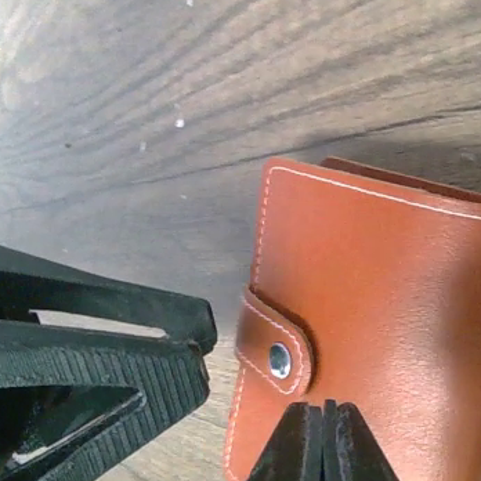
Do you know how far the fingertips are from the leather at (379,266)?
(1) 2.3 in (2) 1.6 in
2

